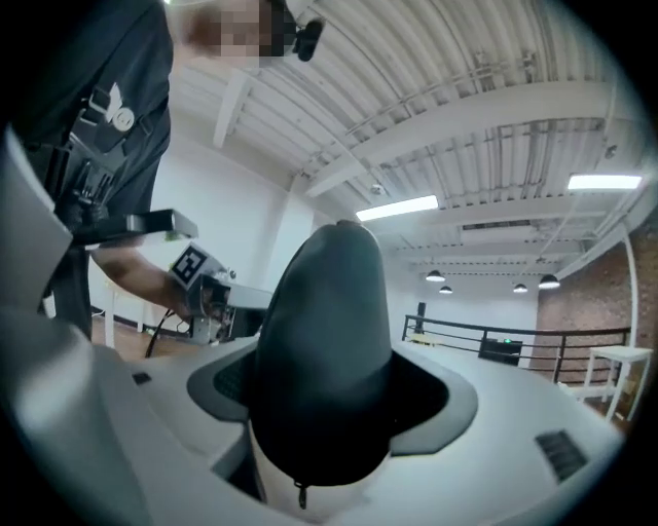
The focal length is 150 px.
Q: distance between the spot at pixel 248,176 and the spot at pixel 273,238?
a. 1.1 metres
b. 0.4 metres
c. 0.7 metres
a
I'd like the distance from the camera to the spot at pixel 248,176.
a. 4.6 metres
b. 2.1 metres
b
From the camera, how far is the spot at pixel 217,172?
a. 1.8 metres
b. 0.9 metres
a
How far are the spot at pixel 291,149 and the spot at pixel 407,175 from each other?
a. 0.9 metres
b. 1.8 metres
b
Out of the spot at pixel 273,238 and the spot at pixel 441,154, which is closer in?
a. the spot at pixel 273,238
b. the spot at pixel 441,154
b
